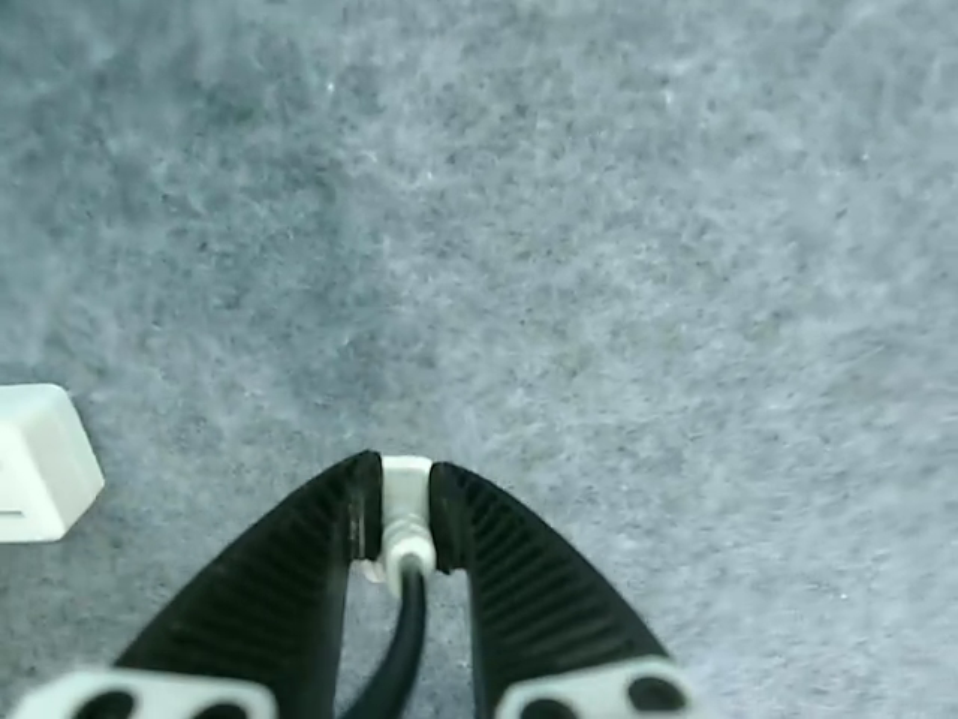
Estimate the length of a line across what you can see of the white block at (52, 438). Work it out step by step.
True span ≈ 4.2 cm
Edges: (52, 384), (52, 539)
Span in the image = 539 − 384 = 155 px
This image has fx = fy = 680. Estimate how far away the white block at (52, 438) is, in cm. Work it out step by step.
Depth = focal length × true span / span in the image = 680 × 4.2 / 155 = 18.4 cm
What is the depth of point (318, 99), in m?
0.15
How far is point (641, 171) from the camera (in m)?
0.15
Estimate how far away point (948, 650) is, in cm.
20.4
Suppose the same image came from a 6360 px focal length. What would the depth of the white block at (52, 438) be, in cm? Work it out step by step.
Depth = focal length × true span / span in the image = 6360 × 4.2 / 155 = 172.3 cm
